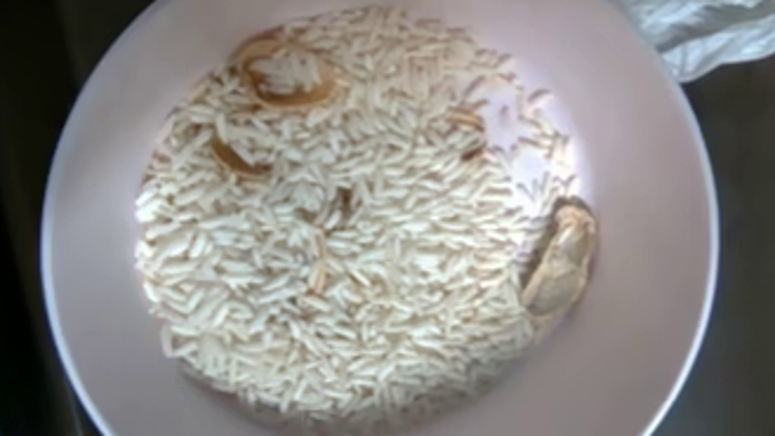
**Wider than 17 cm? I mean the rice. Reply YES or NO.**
NO

